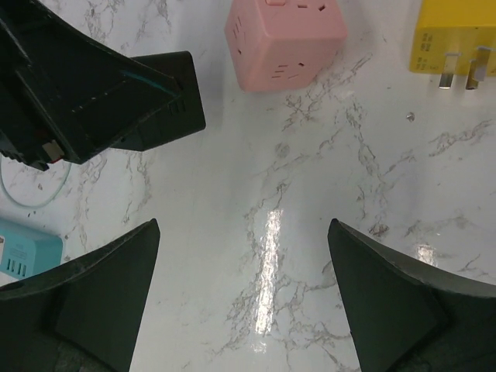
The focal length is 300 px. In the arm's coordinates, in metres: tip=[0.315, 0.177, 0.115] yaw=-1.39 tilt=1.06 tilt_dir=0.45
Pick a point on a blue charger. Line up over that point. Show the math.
Blue charger: at (32, 252)
Where the gripper would land: (298, 227)
Gap right in the image ~ -0.293 m
Gap up in the image ~ -0.026 m
Image right, in the arm's axes = (cos(yaw), sin(yaw)) = (cos(-1.39), sin(-1.39)) = (0.180, -0.984)
Image up, in the arm's axes = (-sin(yaw), cos(yaw)) = (0.984, 0.180)
Move = gap right * image right + gap up * image up = -0.293 * (0.180, -0.984) + (-0.026) * (0.984, 0.180) = (-0.078, 0.284) m
Target = tip + move = (0.315, 0.177) + (-0.078, 0.284) = (0.237, 0.461) m
Distance to move = sqrt((-0.078)**2 + 0.284**2) = 0.295 m
Lined up before the move (within 0.02 m)? 0.295 >= 0.02, so no
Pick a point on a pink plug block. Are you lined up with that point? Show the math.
Pink plug block: at (281, 40)
Where the gripper would land: (298, 227)
Gap right in the image ~ 0.015 m, ignoring height (the point only appears left of the landing spot because of the viewpoint)
Gap up in the image ~ 0.110 m
Image right, in the arm's axes = (cos(yaw), sin(yaw)) = (cos(-1.39), sin(-1.39)) = (0.180, -0.984)
Image up, in the arm's axes = (-sin(yaw), cos(yaw)) = (0.984, 0.180)
Move = gap right * image right + gap up * image up = 0.015 * (0.180, -0.984) + 0.110 * (0.984, 0.180) = (0.111, 0.005) m
Target = tip + move = (0.315, 0.177) + (0.111, 0.005) = (0.426, 0.182) m
Distance to move = sqrt(0.111**2 + 0.005**2) = 0.111 m
Lined up (within 0.02 m)? 0.111 >= 0.02, so no
